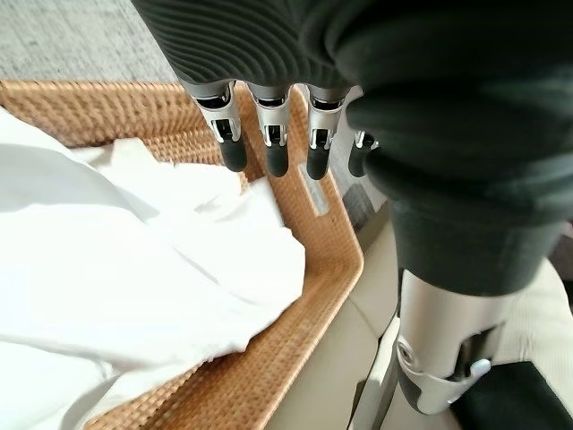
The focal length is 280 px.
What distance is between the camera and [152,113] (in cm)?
25.0

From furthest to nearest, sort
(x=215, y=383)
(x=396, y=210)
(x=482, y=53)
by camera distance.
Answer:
(x=215, y=383) → (x=396, y=210) → (x=482, y=53)

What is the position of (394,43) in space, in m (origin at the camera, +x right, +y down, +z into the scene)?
(0.017, -0.032, 0.048)

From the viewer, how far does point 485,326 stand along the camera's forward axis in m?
0.07

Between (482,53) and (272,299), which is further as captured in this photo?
(272,299)

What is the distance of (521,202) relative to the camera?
0.164ft

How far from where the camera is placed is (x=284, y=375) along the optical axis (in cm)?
25.0

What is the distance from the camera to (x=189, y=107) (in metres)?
0.28

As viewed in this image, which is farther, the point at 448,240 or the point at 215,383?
the point at 215,383

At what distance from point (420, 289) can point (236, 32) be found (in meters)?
0.08

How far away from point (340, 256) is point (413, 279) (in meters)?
0.35

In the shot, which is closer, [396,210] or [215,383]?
[396,210]

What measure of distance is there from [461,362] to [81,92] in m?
0.26

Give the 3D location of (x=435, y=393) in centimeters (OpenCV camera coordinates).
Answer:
(4.5, 5.1, 8.8)

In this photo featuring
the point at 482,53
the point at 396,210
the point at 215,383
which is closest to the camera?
the point at 482,53

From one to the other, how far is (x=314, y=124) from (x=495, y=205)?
12.3 centimetres

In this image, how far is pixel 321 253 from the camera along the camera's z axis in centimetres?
43.2

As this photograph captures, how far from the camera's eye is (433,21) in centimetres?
4.4

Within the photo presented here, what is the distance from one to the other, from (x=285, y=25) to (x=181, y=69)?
0.139 feet

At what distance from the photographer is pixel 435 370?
0.270ft

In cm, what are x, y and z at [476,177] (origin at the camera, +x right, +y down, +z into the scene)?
(3.4, -1.0, 5.1)

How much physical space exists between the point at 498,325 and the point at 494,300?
0.01 meters

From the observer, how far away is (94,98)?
200 millimetres
